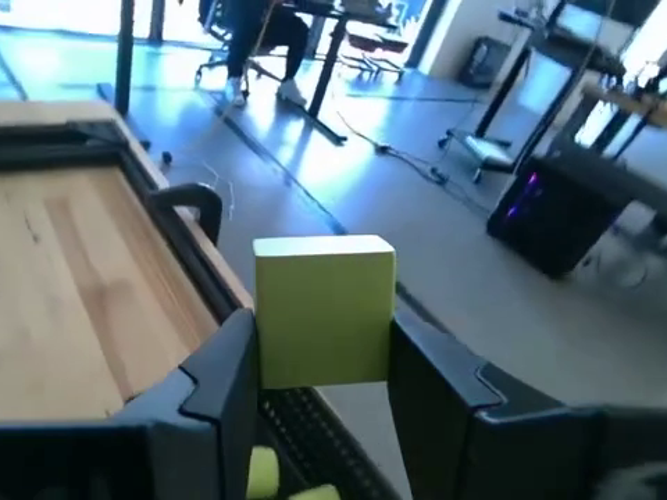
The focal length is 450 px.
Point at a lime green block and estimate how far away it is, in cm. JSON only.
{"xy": [324, 275], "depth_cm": 10.2}
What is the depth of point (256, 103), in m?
3.352
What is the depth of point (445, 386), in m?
0.070
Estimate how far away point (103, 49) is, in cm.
323.5
